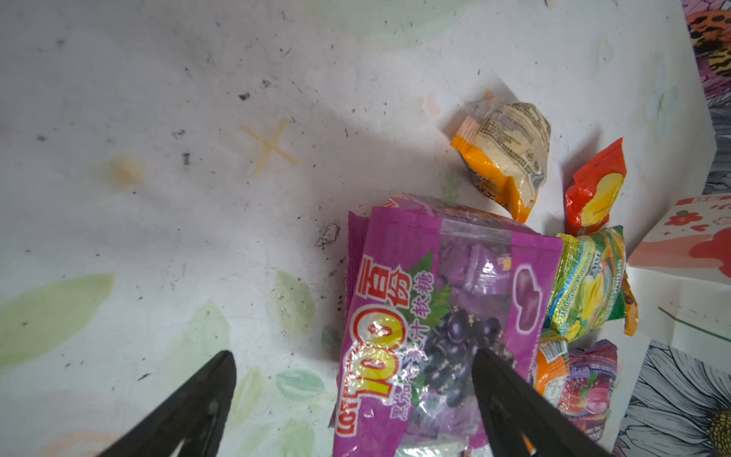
The gripper needs to line up with the purple crinkly plastic grape-sweet packet at pixel (447, 300); what side-to-side move does that take? Give it in inches.
right: 1.8 inches
How far past the fingertips, in the pointing direction, is the purple crinkly plastic grape-sweet packet at pixel (447, 300)? Give it in inches.
1.3 inches
